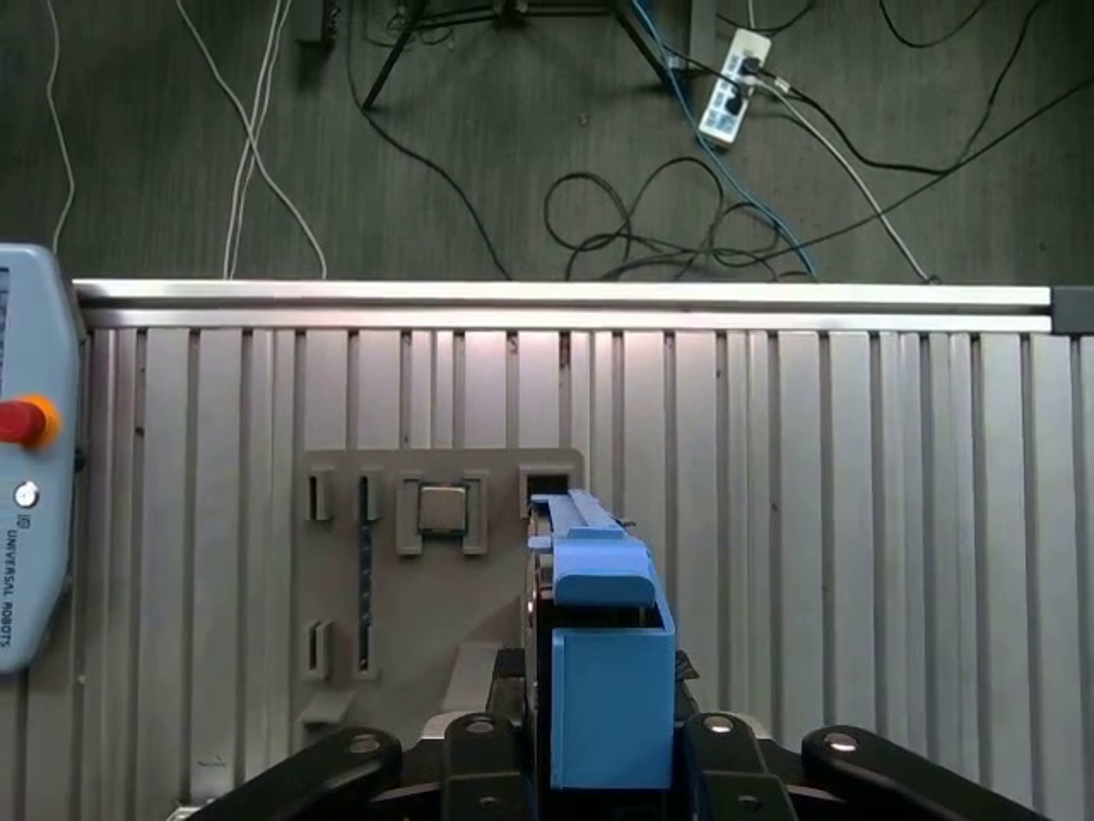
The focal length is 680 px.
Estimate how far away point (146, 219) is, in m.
1.363
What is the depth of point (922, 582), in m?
0.515
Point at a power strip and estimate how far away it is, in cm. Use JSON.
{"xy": [727, 106], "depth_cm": 136.9}
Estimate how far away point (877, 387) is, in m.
0.523
